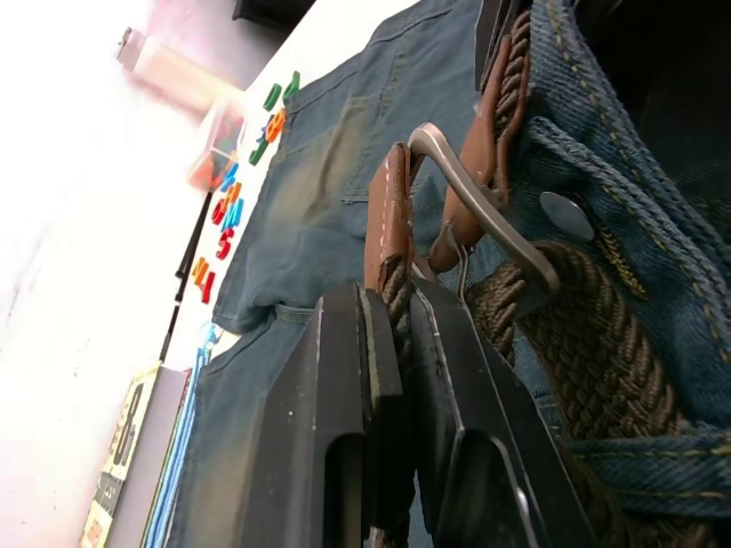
How much farther the surface at (137, 107) is than the surface at (651, 403) from the camera: 635 millimetres.
From the viewpoint of this photo, the surface at (540, 54) is 97 millimetres away.
The distance between the lens and the surface at (324, 146) is 424 millimetres.
The segment joining the surface at (651, 403) and the surface at (162, 225) has a length of 715 millimetres.
